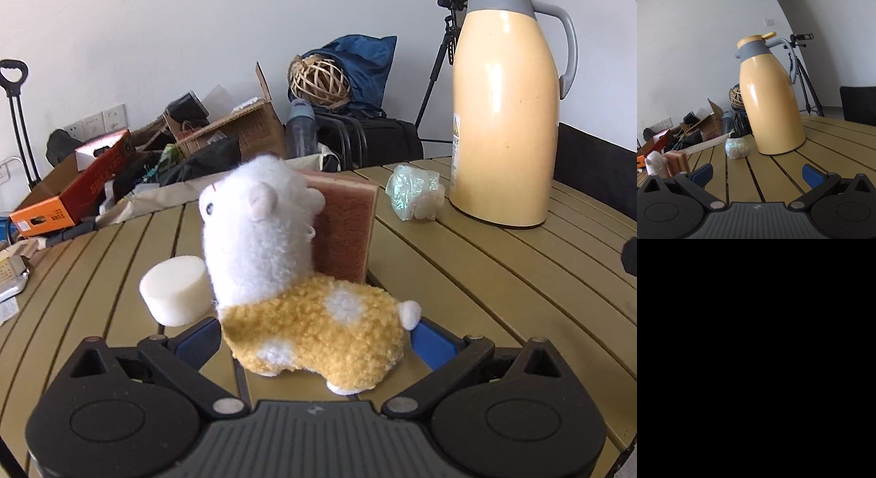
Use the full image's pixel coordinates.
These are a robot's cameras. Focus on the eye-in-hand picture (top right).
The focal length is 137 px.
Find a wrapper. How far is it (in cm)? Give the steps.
Pixel: (736, 148)
Endpoints: (725, 148), (749, 148)
Size in the image = 749 - 725 = 24 px
Real size: about 7.0 cm
Depth = focal length * real size / size in the image = 137 * 7.0 / 24 = 40.0 cm
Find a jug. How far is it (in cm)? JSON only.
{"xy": [770, 102], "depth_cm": 30.4}
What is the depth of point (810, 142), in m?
0.347
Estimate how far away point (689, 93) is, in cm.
104.9
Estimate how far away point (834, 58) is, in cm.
176.2
